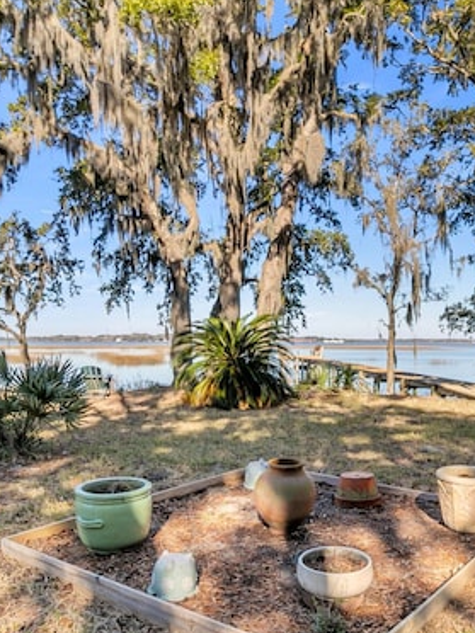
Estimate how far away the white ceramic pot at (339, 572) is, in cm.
218.6
